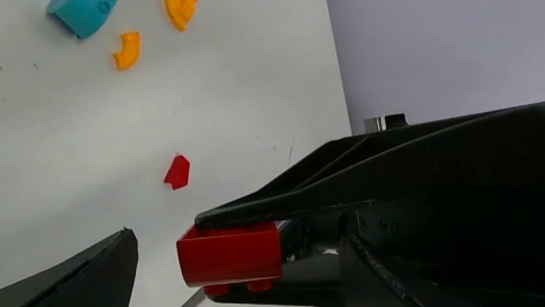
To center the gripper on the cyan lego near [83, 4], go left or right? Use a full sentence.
With the gripper as reference, the cyan lego near [83, 4] sits to the left.
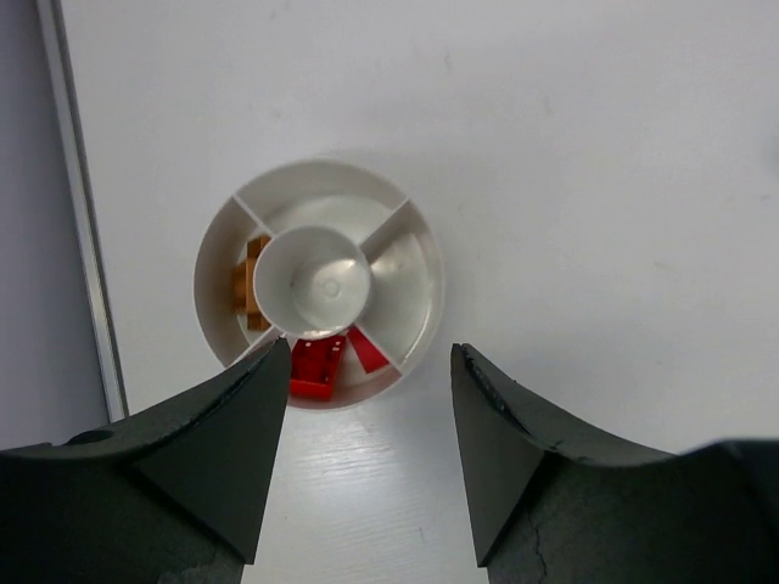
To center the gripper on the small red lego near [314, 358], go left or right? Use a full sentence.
With the gripper as reference, the small red lego near [314, 358] sits to the left.
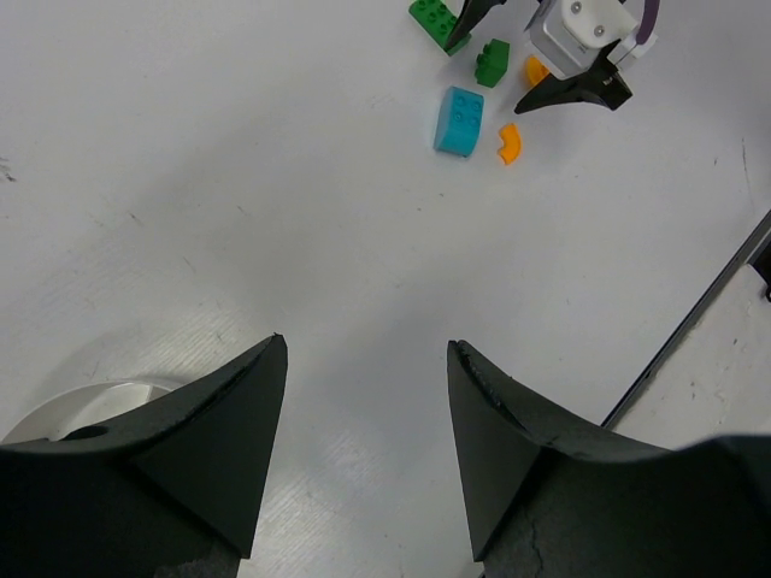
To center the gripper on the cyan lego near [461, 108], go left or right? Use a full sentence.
With the gripper as reference, the cyan lego near [461, 108] sits to the right.
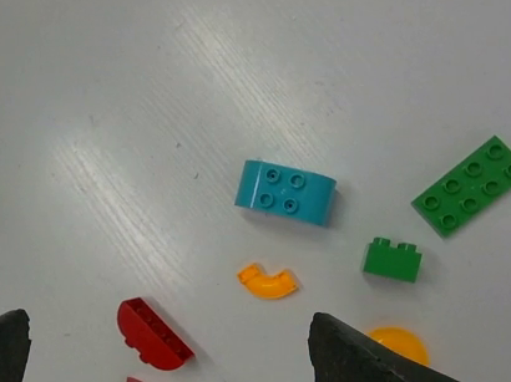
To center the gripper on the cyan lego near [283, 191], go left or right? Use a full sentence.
With the gripper as reference, the cyan lego near [283, 191] sits to the right.
